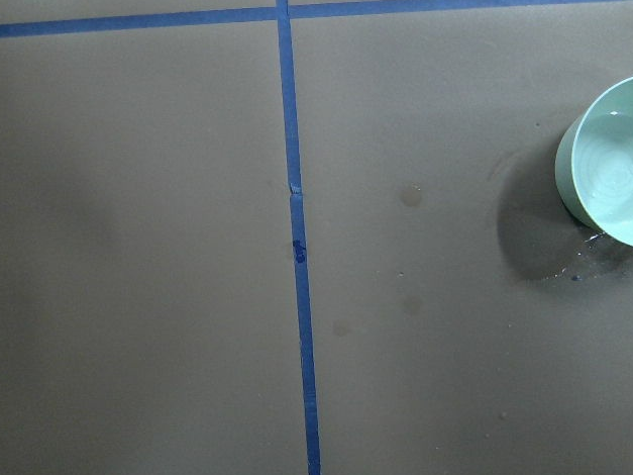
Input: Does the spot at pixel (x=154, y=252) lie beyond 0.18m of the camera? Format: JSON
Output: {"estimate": true}
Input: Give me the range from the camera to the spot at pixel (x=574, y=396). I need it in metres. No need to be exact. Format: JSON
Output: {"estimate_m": 0.37}
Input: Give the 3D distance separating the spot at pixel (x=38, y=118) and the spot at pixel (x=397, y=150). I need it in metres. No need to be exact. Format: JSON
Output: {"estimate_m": 0.27}
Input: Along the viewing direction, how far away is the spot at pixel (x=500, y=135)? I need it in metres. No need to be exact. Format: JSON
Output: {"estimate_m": 0.36}
